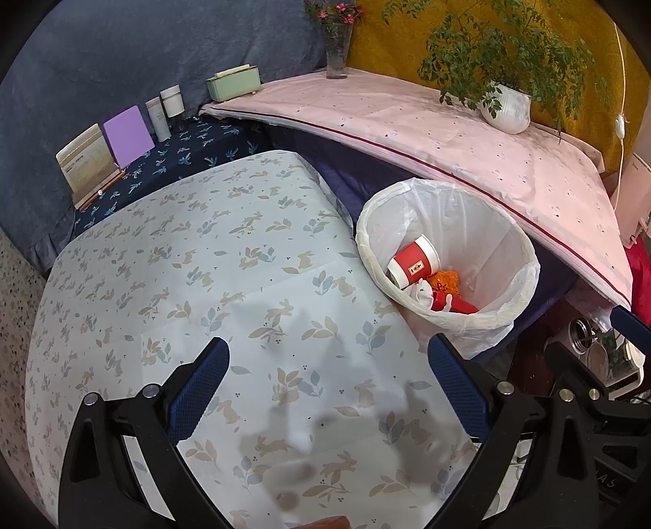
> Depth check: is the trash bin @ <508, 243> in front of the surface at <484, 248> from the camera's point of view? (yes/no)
yes
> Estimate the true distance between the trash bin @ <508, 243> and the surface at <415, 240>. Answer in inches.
My estimate is 6.5 in.
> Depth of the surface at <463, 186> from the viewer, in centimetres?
Looks like 34.1 cm.
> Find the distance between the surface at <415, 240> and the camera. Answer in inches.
16.4 in.
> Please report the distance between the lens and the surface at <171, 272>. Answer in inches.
About 11.2 in from the camera.
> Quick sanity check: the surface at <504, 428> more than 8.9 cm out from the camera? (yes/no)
no
